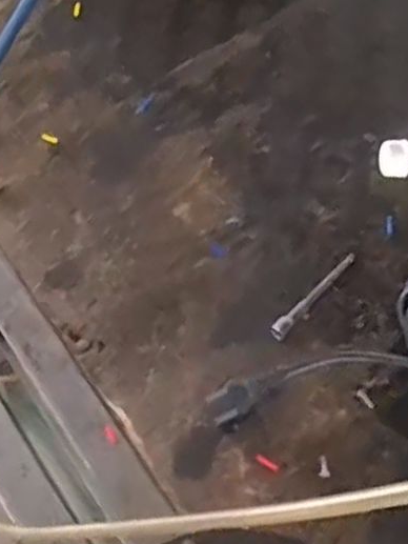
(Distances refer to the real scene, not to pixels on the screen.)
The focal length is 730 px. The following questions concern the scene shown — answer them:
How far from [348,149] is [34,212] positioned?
11.37 inches

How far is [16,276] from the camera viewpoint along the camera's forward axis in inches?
23.82

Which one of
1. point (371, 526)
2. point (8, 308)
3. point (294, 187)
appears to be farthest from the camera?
point (294, 187)

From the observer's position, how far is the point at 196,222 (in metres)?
0.64

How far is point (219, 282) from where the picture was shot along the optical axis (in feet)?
2.02

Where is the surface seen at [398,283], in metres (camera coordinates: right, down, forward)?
(0.162, 0.009, 0.620)

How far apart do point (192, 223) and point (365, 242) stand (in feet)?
0.49

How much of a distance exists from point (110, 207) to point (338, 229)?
199 mm

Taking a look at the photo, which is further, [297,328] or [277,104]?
[277,104]

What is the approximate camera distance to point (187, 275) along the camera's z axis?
2.032ft

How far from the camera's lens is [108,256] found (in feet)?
2.04

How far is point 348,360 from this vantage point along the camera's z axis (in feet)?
1.88

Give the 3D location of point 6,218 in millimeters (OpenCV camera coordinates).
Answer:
(-171, -47, 624)

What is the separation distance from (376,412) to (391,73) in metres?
0.32

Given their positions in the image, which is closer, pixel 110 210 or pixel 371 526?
pixel 371 526

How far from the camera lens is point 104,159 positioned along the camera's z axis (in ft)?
2.15

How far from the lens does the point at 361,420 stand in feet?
1.92

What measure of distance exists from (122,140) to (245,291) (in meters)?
0.18

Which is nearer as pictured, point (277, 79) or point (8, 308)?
point (8, 308)

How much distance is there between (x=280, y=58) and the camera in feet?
2.29

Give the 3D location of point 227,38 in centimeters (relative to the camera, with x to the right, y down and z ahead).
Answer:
(2.3, -22.8, 70.1)

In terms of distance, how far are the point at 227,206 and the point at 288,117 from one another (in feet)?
0.37

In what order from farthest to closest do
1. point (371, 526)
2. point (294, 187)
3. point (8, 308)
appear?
point (294, 187), point (8, 308), point (371, 526)
